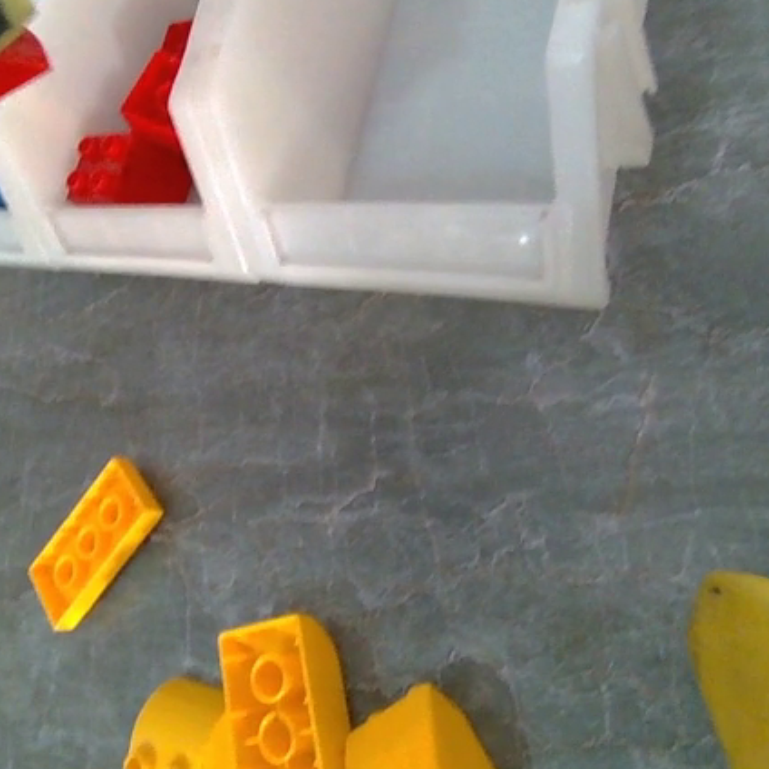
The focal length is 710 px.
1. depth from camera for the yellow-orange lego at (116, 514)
28.8 cm
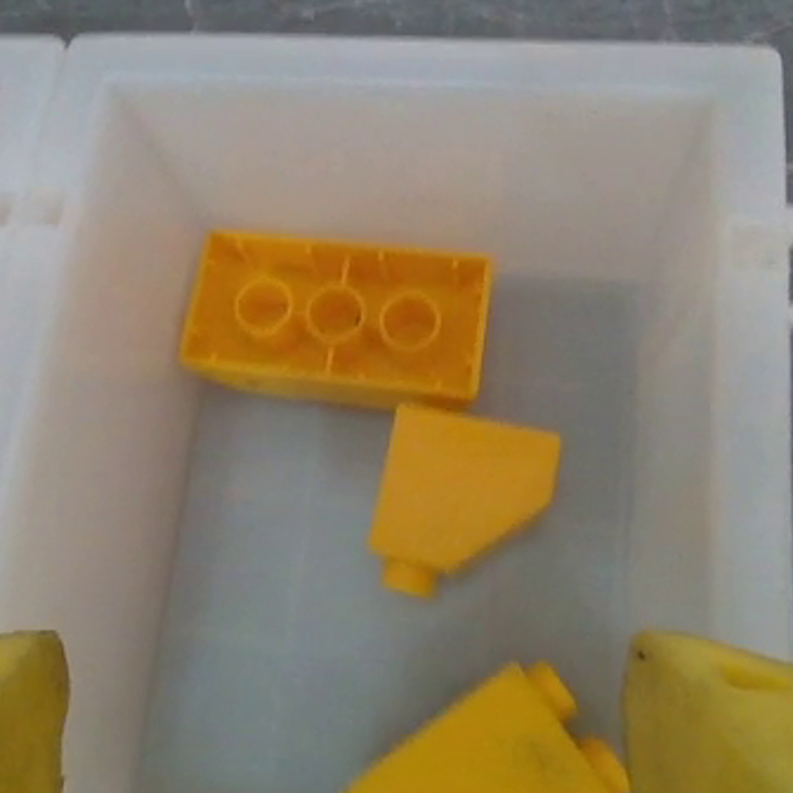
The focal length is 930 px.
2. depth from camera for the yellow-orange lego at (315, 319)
19.7 cm
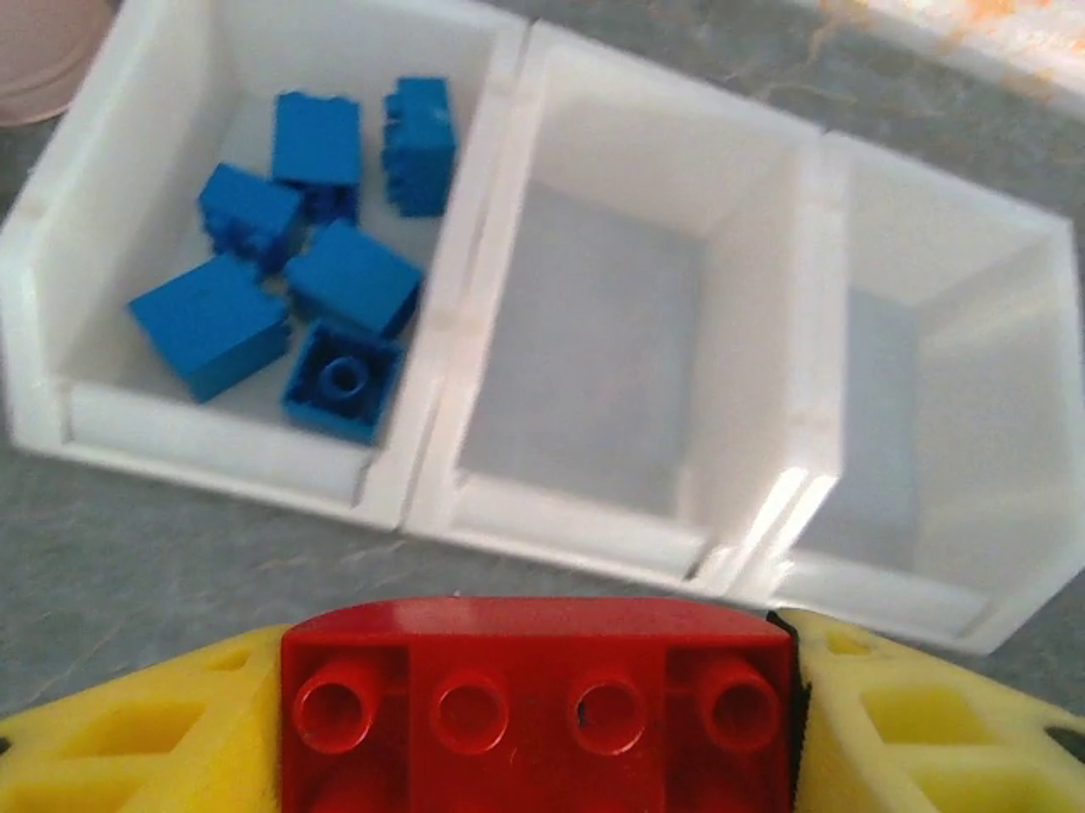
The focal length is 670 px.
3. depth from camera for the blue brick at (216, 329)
22.3 cm
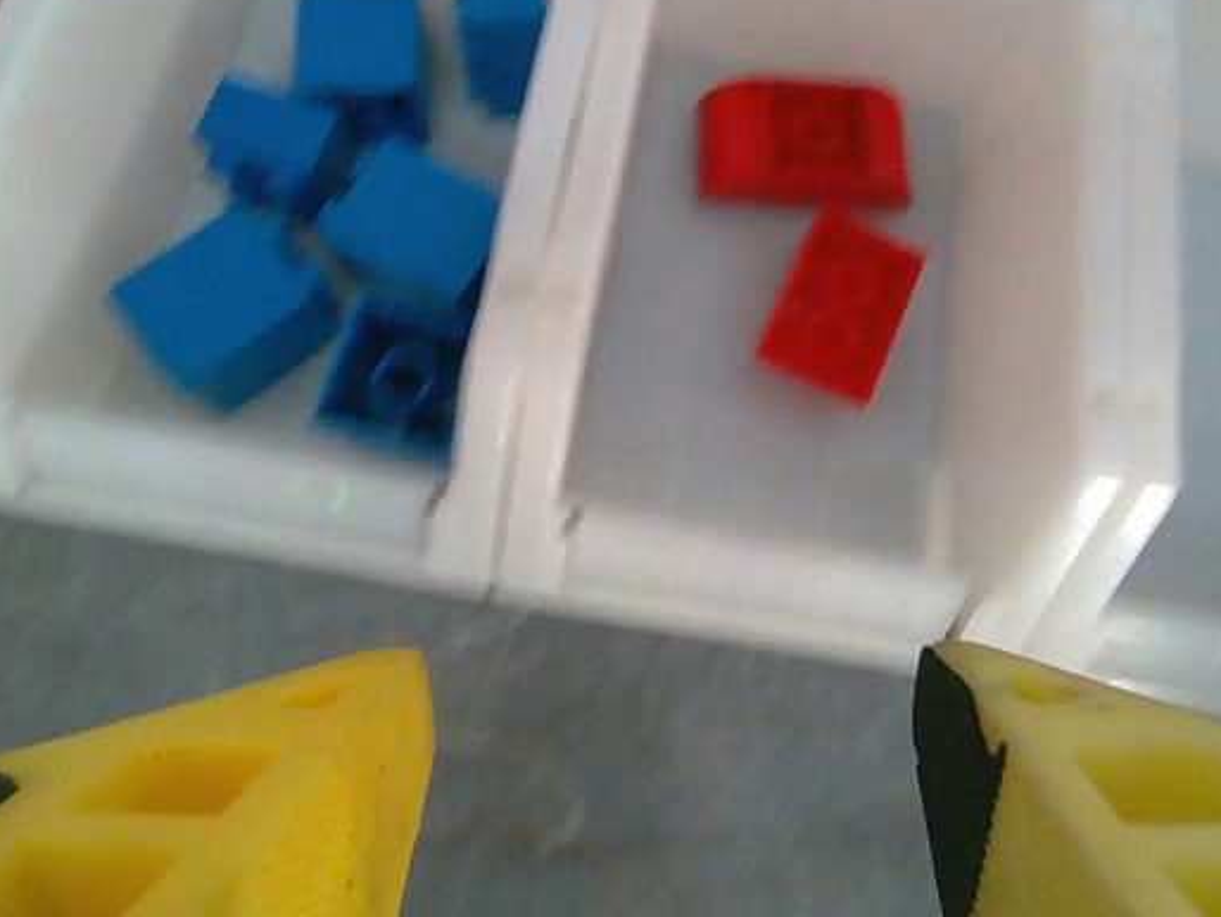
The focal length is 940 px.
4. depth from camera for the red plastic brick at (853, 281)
24.9 cm
